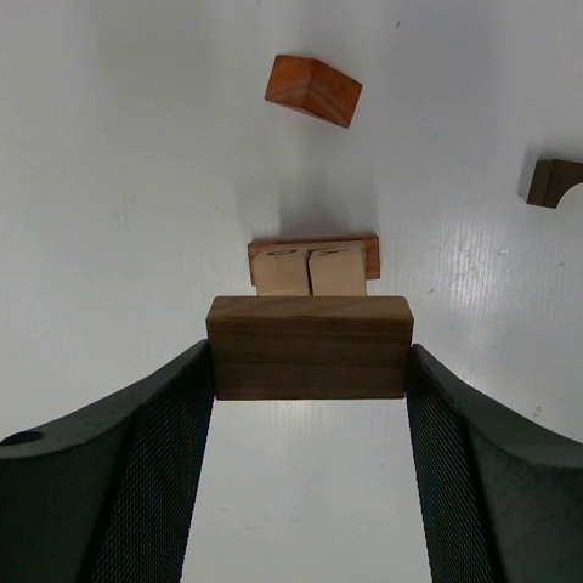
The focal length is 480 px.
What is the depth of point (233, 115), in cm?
31.8
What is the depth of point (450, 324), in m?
0.35
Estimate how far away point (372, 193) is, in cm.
32.7
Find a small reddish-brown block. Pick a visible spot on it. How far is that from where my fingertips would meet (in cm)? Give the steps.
Where the fingertips would meet: pixel (310, 351), depth: about 14.9 cm
Small reddish-brown block: pixel (305, 85), depth: about 28.6 cm
Ahead = object depth - fingertip depth = 28.6 - 14.9 = 13.7 cm
Right of the fingertips: about -0.9 cm
Down from the fingertips: about -14.4 cm
Straight-line distance = sqrt(ahead^2 + right^2 + down^2) = sqrt(13.7^2 + (-0.9)^2 + (-14.4)^2) = 19.9 cm
